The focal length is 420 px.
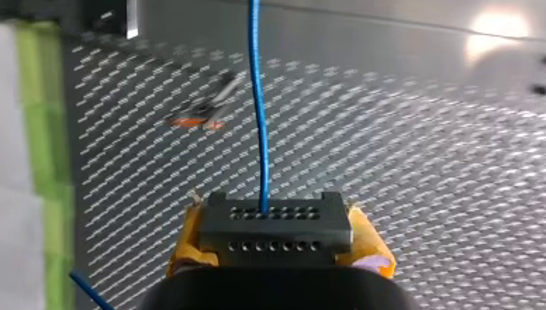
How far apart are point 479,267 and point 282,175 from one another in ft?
0.839

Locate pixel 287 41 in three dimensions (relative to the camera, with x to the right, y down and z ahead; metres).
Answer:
(0.015, -0.115, 0.434)

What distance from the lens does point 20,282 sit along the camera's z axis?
59.4 cm

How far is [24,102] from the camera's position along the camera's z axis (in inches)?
19.21

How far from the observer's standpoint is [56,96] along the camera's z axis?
481mm

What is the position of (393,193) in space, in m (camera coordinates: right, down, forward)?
(0.136, 0.044, 0.480)

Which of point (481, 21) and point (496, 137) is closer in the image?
point (481, 21)

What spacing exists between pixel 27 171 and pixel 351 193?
0.395m

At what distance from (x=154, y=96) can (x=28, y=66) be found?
0.144m

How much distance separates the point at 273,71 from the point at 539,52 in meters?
0.257

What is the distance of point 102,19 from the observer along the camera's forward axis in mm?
441

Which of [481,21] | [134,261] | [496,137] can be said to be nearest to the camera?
[481,21]

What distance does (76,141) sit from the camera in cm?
49.9

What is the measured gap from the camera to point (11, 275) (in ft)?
1.945

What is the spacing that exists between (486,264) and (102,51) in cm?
49.6

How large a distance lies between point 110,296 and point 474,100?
0.516 meters

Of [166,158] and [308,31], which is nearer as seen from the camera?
[308,31]

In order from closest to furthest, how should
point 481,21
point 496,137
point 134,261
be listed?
point 481,21 → point 496,137 → point 134,261

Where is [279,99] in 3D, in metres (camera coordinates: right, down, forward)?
(0.007, -0.060, 0.456)

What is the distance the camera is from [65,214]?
1.766 ft

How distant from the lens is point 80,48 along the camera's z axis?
45.9 cm

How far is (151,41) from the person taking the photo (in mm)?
448

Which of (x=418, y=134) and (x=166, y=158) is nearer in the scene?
(x=418, y=134)
